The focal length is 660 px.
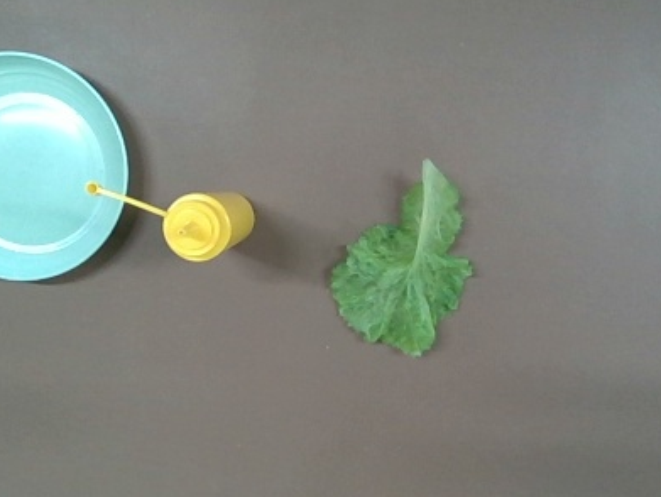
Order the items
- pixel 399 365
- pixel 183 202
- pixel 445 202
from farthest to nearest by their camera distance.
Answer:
pixel 399 365 → pixel 445 202 → pixel 183 202

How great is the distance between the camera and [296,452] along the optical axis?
2.030 feet

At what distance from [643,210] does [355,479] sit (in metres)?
0.365

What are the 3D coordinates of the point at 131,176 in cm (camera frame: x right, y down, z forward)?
(-18.1, -6.5, 60.1)

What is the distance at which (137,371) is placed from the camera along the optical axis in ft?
2.025

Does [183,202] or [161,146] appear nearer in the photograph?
[183,202]

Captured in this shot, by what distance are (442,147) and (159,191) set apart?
10.18 inches

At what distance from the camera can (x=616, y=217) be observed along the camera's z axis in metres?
0.589

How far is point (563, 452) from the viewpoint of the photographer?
610mm

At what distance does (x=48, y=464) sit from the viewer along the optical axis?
0.629 meters

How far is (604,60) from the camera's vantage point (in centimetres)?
57.8

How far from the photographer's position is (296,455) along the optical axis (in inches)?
24.37

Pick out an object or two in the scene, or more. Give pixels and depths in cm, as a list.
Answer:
- leaf [404, 273]: 58.8 cm

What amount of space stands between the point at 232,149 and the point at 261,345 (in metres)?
0.182

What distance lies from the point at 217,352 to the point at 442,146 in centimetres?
28.1

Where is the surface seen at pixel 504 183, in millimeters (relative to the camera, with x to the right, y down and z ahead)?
(157, -58, 591)

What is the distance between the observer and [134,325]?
24.15 inches

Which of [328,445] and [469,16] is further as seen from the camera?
[328,445]
